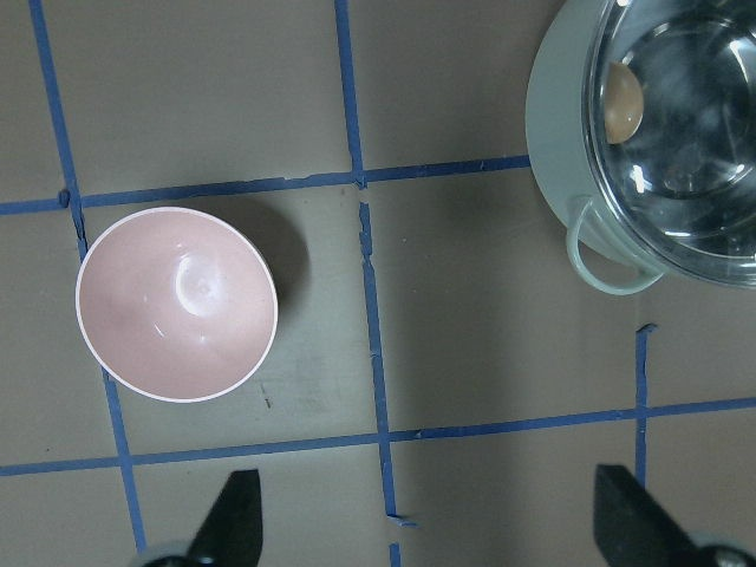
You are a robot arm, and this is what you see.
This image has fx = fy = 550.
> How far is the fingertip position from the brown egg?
33.7 cm away.
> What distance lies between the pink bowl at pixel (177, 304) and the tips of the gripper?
Around 36.1 cm to the pink bowl.
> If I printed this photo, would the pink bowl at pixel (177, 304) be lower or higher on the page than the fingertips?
In the photo, the pink bowl at pixel (177, 304) appears higher than the fingertips.
